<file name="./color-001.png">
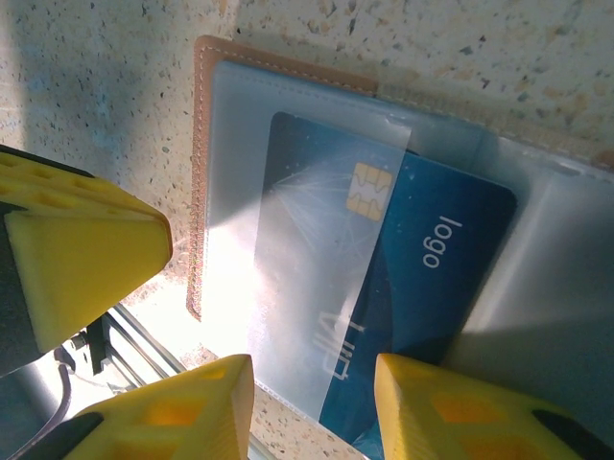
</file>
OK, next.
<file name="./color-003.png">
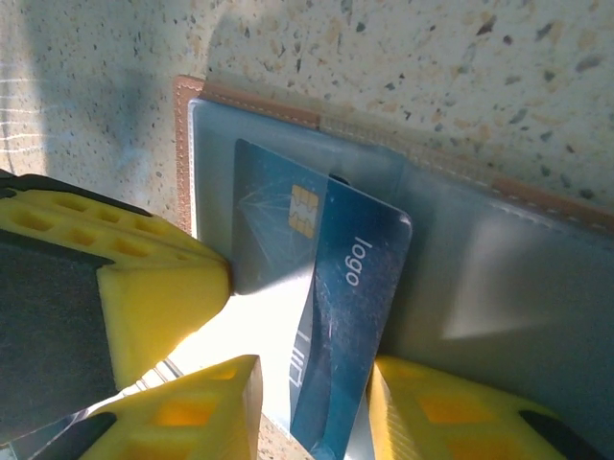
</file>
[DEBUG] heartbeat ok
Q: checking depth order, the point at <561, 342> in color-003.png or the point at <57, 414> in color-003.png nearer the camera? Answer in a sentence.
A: The point at <561, 342> in color-003.png is the nearer one.
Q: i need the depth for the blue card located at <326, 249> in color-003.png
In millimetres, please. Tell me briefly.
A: Somewhere near 89mm.
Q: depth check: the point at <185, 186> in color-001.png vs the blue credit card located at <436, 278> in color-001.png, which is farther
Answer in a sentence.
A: I'd go with the point at <185, 186> in color-001.png.
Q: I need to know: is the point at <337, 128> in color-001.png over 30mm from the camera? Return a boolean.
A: true
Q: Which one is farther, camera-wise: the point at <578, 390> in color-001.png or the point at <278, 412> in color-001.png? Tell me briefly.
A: The point at <278, 412> in color-001.png, I'd say.
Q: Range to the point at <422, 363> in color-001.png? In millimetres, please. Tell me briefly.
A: Approximately 82mm.
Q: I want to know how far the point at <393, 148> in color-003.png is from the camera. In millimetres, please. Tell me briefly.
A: 80mm or so.
